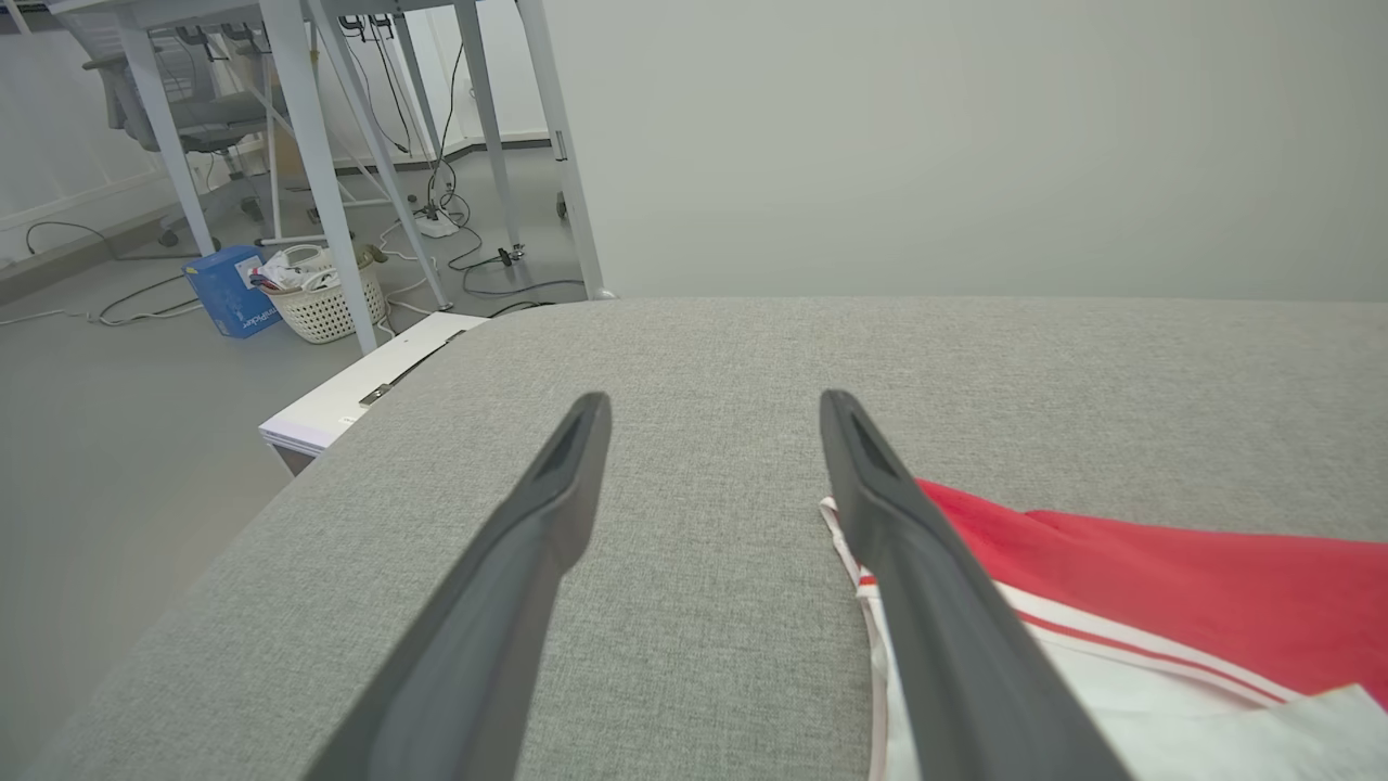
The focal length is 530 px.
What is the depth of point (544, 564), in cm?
7.3
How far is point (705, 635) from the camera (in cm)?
20.2
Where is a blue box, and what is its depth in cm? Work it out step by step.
Position in the image: (239, 305)
Endpoints: (217, 252), (252, 334)
Size in pixels = sqrt((252 - 217)^2 + (334 - 252)^2) = 89 px
Real size: about 22.8 cm
Distance = focal length * real size / size in pixels = 530 * 22.8 / 89 = 135.8 cm
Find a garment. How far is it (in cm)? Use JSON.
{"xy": [1211, 632], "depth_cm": 16.6}
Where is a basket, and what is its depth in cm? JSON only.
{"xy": [316, 316], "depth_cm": 127.1}
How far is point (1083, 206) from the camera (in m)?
0.543
